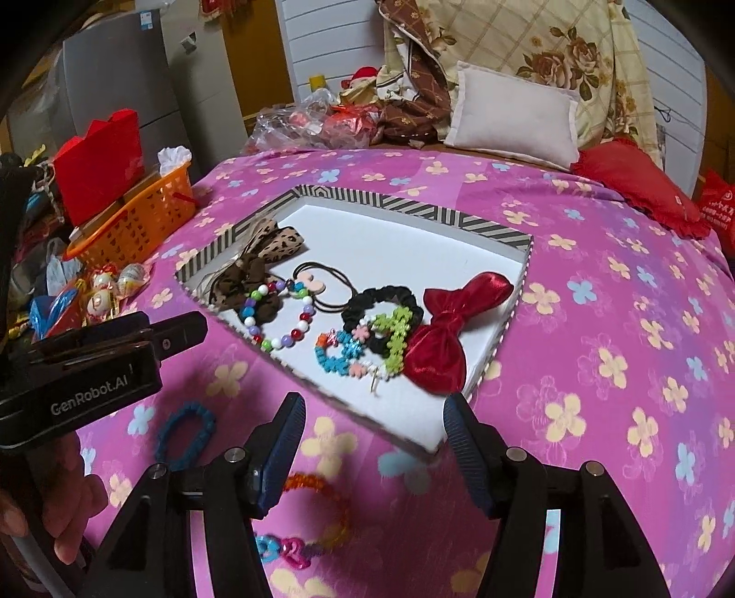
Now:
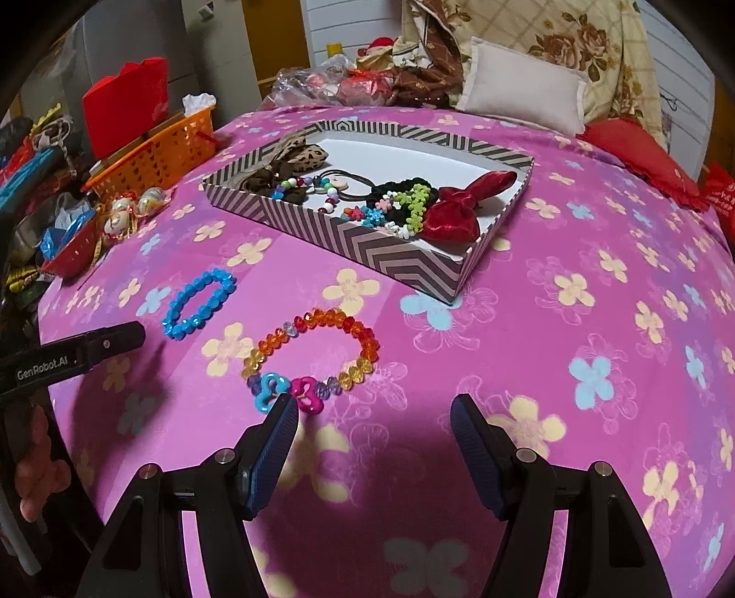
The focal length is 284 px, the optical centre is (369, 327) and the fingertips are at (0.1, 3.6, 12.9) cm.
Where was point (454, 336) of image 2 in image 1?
[430, 499]
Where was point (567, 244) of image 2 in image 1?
[565, 350]
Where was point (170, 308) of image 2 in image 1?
[158, 442]
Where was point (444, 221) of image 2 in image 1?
[427, 361]
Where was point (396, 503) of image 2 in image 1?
out of view
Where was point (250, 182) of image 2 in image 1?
[220, 285]
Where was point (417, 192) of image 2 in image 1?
[397, 322]
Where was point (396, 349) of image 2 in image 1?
[372, 514]
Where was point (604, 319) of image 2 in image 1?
[593, 446]
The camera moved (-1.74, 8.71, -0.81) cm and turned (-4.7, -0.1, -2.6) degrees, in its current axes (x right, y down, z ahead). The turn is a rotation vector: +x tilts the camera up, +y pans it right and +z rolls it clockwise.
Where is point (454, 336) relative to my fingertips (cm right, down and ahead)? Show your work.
Same point in image 1: (430, 499)
Lens distortion: too large to triangulate
Depth: about 16.1 cm
Right of the camera: about 5.0 cm
Down from the camera: about 0.5 cm
Offset = (right, down, depth) - fingertips = (5.0, 0.5, 16.1) - (0.1, 3.6, 12.9) = (4.9, -3.1, 3.2) cm
Is that point where the fingertips would close? no
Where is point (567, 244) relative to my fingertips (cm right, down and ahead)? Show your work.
Same point in image 1: (565, 350)
Lens distortion: too large to triangulate
Depth: about 20.5 cm
Right of the camera: about 18.0 cm
Down from the camera: about -7.6 cm
Offset = (right, down, depth) - fingertips = (18.0, -7.6, 20.5) - (0.1, 3.6, 12.9) = (17.9, -11.2, 7.6) cm
Is that point where the fingertips would close? no
